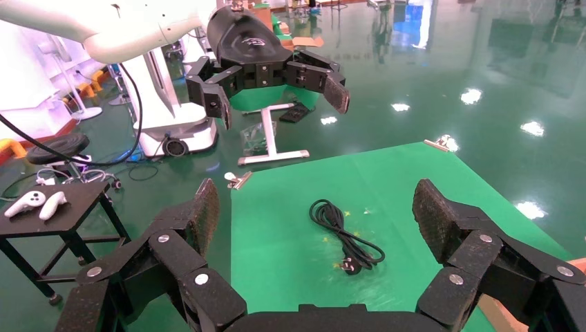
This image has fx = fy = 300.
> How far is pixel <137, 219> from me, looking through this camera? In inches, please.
Approx. 72.6 inches
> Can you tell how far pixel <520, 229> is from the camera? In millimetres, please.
Approx. 585 millimetres
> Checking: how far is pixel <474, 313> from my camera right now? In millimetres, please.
Approx. 457 millimetres
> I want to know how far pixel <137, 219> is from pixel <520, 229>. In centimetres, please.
Approx. 190.0 centimetres
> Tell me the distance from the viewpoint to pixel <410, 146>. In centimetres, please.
Approx. 86.2 centimetres
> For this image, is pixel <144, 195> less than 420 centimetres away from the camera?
Yes
